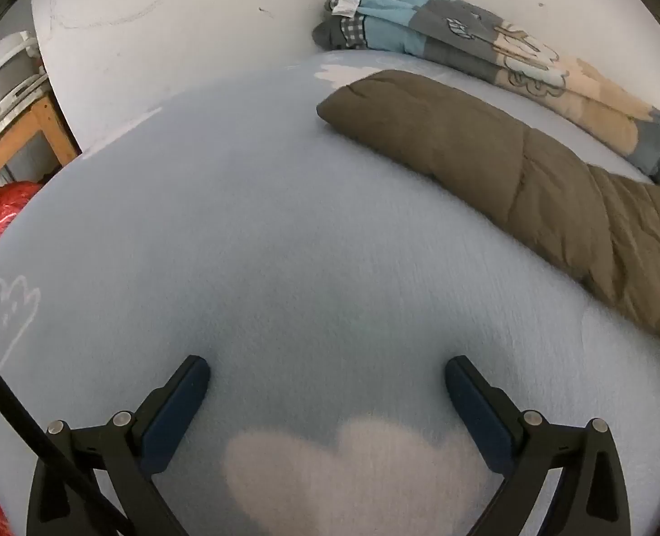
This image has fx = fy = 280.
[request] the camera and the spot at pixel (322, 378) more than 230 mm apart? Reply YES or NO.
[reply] NO
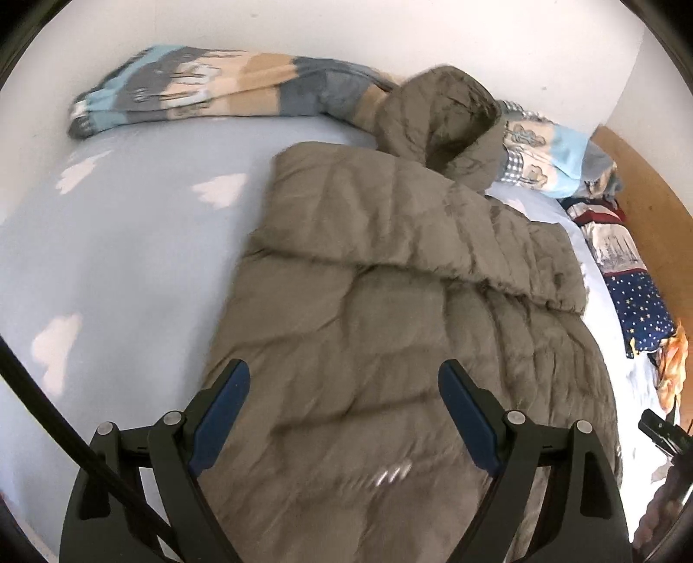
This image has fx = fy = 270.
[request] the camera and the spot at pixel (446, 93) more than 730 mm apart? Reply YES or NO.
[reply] NO
